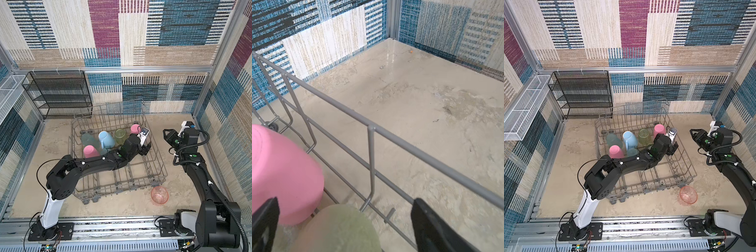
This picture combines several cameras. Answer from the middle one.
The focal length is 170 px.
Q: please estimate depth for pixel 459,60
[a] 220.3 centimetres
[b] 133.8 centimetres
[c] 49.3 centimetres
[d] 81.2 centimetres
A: [c]
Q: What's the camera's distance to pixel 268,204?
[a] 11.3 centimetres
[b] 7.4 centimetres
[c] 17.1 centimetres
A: [b]
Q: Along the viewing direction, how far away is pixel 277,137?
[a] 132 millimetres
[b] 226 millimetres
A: [a]
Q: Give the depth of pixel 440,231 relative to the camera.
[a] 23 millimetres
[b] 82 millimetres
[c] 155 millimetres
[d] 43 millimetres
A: [b]
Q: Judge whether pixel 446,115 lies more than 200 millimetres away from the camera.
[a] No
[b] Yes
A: [b]
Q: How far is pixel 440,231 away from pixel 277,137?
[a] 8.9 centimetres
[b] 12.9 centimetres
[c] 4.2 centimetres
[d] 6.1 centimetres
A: [b]
